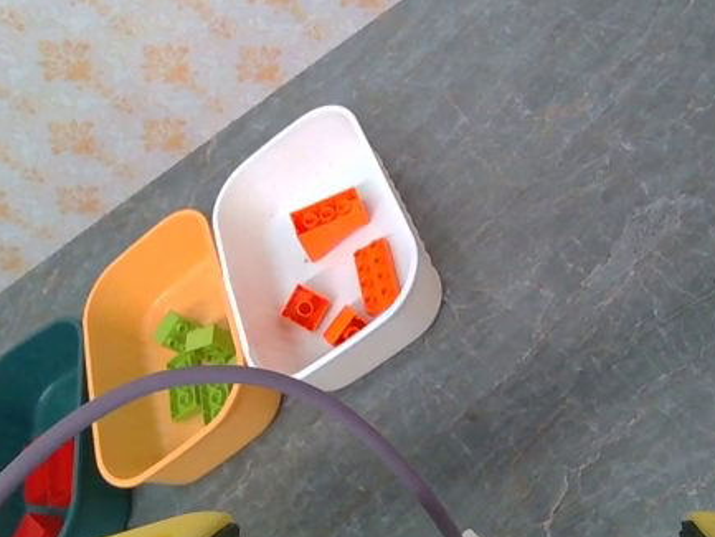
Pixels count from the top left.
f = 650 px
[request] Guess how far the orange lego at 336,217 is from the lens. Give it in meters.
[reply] about 0.569 m
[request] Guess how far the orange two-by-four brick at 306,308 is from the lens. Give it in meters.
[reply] about 0.555 m
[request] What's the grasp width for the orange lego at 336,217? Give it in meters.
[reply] about 0.040 m
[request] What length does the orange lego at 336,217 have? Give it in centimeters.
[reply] about 6.4 cm
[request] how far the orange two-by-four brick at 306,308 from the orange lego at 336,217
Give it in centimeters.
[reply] about 8.4 cm
